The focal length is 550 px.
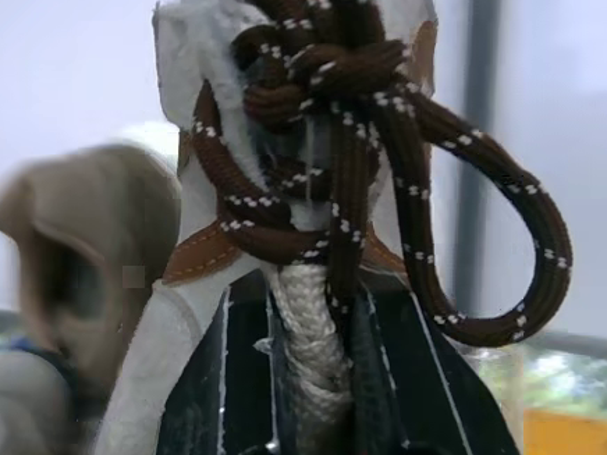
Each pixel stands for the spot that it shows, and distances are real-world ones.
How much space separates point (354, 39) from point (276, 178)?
2.4 centimetres

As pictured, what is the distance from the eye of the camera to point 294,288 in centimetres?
8.1

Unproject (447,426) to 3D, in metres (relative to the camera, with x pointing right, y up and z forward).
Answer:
(0.016, -0.023, 0.064)

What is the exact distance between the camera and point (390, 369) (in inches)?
2.70

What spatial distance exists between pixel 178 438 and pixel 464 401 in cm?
3.4

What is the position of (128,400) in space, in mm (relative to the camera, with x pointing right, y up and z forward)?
(-31, -31, 95)

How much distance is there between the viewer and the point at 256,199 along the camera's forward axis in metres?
0.09

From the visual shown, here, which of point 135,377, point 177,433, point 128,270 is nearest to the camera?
point 177,433

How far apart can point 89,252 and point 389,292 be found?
17.9cm

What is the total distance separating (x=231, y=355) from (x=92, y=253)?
0.18m

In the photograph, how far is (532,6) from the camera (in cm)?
73.8

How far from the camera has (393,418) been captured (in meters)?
0.06

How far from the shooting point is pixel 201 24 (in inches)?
3.63

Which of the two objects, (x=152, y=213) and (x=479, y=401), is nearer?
(x=479, y=401)

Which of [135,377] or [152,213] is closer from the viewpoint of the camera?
[135,377]

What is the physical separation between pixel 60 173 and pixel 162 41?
0.15 meters

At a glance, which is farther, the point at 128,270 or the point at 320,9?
the point at 128,270

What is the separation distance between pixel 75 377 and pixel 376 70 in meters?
0.20

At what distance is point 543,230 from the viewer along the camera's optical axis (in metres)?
0.09

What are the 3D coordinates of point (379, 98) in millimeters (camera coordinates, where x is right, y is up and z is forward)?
(11, 18, 79)

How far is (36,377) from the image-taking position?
20.4 centimetres

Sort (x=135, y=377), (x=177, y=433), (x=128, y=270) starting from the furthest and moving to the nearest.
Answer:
(x=128, y=270) → (x=135, y=377) → (x=177, y=433)

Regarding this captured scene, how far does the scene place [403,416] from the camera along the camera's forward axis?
6.4 centimetres
